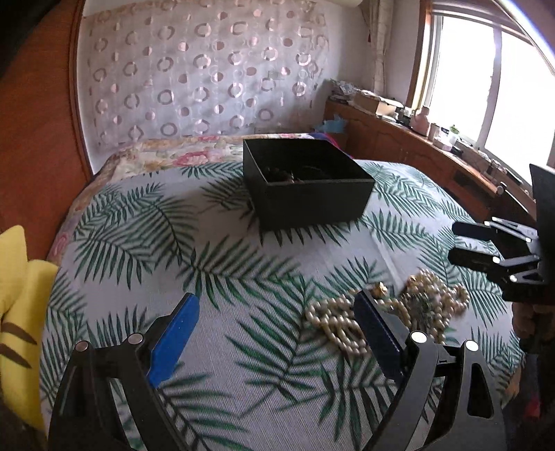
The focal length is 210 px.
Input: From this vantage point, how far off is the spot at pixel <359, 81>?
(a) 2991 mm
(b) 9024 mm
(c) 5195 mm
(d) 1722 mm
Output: d
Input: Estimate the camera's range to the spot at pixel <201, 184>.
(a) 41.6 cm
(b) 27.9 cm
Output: b
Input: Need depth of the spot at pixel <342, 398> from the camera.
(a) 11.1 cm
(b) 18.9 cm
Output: a
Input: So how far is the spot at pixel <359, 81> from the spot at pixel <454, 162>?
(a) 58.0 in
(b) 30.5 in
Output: a
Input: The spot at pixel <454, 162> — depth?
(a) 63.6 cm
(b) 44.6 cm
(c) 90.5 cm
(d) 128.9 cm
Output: c
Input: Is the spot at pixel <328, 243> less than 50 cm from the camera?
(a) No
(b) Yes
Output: b
